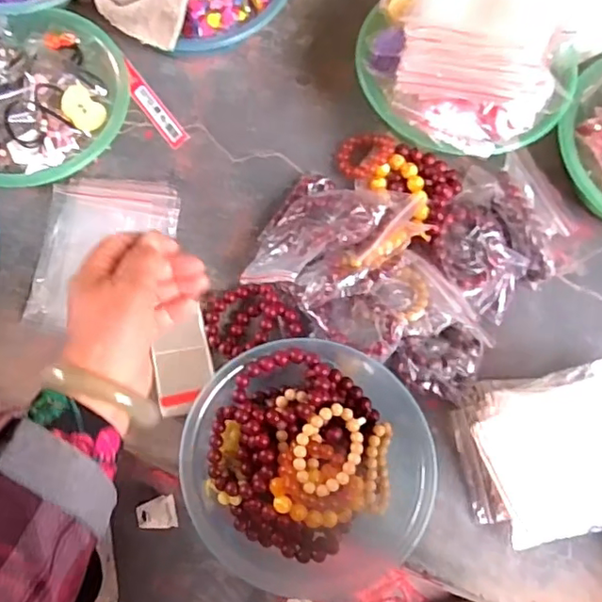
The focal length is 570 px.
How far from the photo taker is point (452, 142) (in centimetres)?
65.8

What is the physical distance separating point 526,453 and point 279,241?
0.334 m

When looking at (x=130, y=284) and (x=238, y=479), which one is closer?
(x=130, y=284)

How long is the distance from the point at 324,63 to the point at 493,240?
0.311 m

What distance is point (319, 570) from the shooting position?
1.787 feet

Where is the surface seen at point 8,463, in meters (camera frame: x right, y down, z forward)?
(-0.153, 0.085, 0.275)

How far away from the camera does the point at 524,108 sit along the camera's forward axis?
2.180ft

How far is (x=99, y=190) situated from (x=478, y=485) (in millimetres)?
535

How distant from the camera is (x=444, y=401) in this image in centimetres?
62.8

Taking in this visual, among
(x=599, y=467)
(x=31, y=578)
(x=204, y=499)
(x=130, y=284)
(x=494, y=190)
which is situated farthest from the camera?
(x=494, y=190)

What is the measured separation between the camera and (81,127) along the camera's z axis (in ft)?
2.060

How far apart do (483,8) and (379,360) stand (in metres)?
0.375

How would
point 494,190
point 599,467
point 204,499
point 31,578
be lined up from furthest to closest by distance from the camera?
point 494,190 → point 599,467 → point 204,499 → point 31,578

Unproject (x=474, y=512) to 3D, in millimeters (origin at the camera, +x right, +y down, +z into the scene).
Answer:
(177, 222, 607)

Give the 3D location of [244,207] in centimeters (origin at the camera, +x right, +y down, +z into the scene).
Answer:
(-7.0, -10.8, 68.4)

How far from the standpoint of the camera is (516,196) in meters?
0.663

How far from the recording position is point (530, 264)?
67.3cm

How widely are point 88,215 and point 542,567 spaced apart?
0.619 metres

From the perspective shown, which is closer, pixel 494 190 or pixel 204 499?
pixel 204 499

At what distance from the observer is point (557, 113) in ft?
2.259

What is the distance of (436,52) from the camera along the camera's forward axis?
62.1cm

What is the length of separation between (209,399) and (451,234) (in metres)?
0.327

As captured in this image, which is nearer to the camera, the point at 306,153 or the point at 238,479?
the point at 238,479
